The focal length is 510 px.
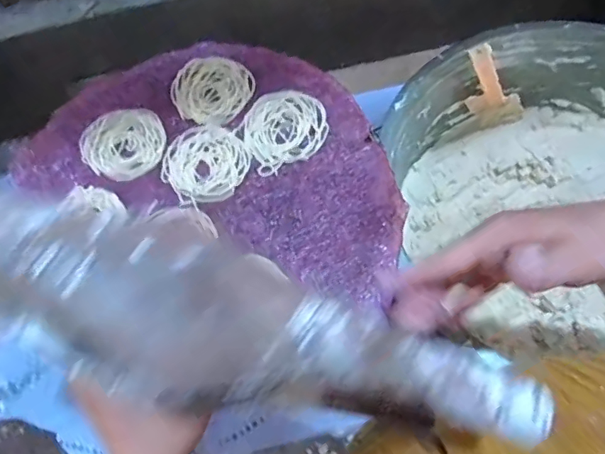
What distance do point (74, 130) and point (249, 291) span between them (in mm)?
386

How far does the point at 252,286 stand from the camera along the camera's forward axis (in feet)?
0.655

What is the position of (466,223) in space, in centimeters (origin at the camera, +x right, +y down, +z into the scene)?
(20.1, -0.4, 62.4)

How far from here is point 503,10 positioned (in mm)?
727

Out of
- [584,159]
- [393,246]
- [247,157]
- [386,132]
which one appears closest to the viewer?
[393,246]

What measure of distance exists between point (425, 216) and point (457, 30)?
0.308 metres

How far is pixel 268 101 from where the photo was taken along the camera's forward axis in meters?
0.505

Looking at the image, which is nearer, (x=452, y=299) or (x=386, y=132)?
(x=452, y=299)

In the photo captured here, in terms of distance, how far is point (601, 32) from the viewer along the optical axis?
574mm

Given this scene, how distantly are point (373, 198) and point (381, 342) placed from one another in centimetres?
25.8

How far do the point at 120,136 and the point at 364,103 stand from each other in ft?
1.218

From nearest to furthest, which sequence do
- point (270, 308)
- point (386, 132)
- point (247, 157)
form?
point (270, 308)
point (247, 157)
point (386, 132)

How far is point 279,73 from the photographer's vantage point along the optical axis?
513 mm

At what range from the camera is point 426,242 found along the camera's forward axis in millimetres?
616

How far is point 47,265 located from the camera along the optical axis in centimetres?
17.8

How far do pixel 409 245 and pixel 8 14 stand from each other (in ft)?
2.086

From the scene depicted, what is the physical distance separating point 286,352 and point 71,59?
25.45 inches

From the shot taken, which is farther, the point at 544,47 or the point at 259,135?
the point at 544,47

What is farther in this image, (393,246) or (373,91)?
(373,91)

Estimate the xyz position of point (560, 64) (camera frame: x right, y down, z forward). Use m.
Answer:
(0.312, -0.197, 0.615)

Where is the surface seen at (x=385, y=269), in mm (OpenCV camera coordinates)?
(70, 36, 430)

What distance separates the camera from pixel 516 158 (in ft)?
2.114

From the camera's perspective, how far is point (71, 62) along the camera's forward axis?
2.277 feet
